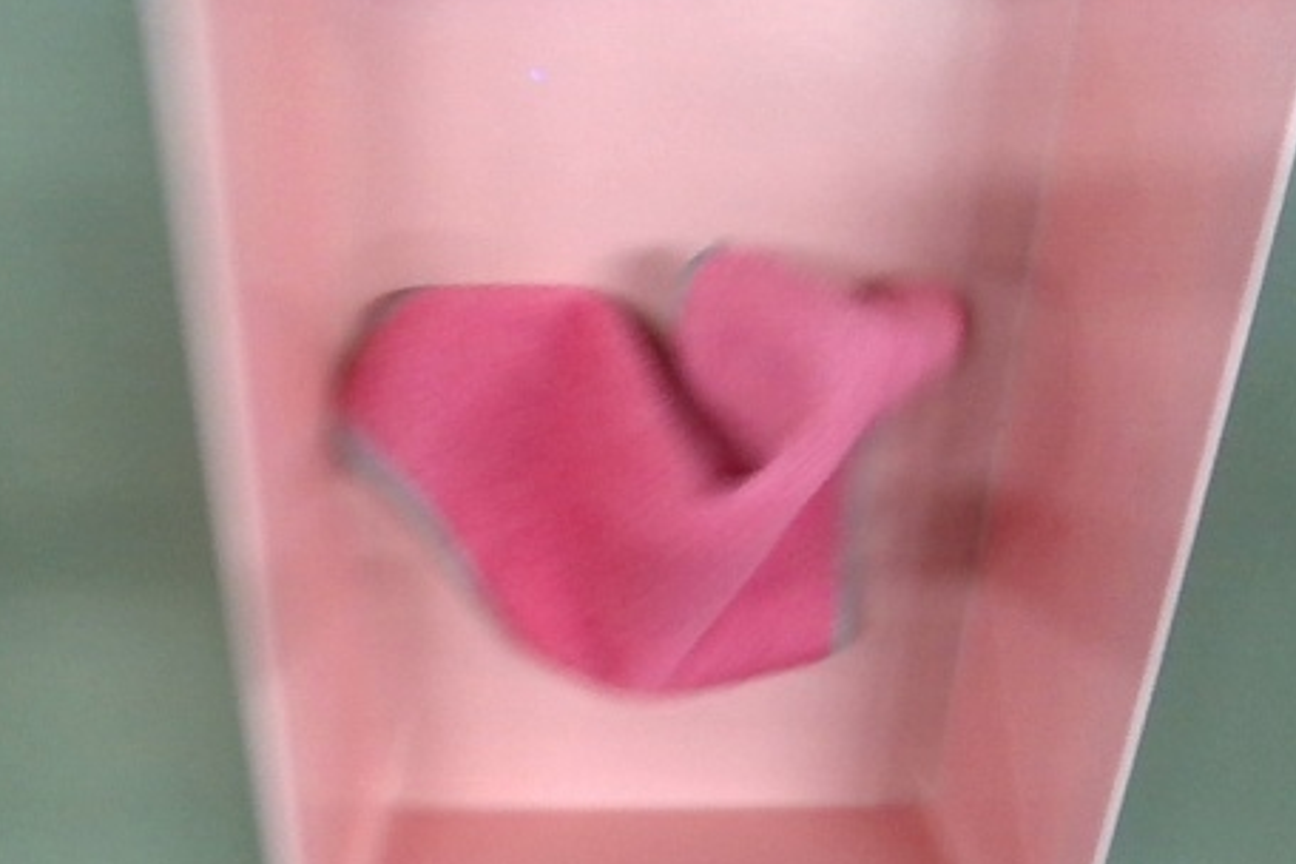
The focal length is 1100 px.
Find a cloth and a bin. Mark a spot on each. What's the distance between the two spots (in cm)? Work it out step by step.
Cloth: pixel (643, 501), depth ≈ 35.2 cm
Bin: pixel (331, 717), depth ≈ 35.8 cm
Offset in the image plane ≈ 12.3 cm
Depth offset = 35.8 - 35.2 = 0.6 cm
Total distance = √(offset in the image plane² + depth offset²) = √(12.3² + 0.6²) = 12.3 cm
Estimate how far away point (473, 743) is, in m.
0.42
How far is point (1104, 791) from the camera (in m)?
0.31
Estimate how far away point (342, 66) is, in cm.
31.9
